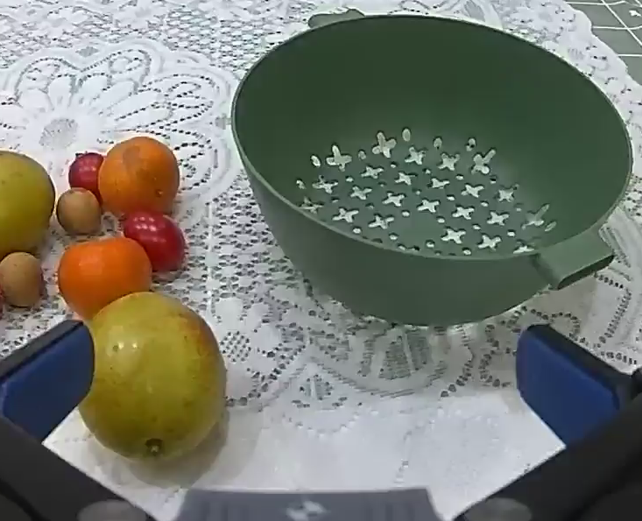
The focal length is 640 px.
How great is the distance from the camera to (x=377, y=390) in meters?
0.300

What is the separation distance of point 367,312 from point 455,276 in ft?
0.188

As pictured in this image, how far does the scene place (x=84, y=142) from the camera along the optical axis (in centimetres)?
41.6

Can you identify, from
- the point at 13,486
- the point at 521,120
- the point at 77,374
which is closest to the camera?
the point at 13,486

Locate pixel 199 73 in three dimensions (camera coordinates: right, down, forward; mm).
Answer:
(-91, -138, 472)

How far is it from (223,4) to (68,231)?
0.971 feet

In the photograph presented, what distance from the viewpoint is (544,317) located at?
0.330 metres

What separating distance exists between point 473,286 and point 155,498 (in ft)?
0.524

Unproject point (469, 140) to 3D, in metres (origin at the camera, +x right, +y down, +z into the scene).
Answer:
(0.094, -0.074, 0.404)

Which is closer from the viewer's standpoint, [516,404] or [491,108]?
[516,404]

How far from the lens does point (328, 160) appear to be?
1.310 feet

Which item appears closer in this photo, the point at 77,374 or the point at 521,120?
the point at 77,374

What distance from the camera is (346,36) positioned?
0.370 meters

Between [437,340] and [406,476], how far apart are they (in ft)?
0.250

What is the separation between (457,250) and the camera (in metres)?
0.358

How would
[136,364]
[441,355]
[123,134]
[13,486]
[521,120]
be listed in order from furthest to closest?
[123,134]
[521,120]
[441,355]
[136,364]
[13,486]

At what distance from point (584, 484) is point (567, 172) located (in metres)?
0.309

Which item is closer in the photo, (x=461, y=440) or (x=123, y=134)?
(x=461, y=440)

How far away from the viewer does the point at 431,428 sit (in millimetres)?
288

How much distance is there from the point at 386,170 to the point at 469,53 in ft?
0.289

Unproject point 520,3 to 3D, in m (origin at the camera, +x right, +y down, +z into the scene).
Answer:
(0.191, -0.238, 0.568)

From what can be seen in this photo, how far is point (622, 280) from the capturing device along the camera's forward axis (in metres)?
0.344

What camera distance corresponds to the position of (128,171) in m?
0.338
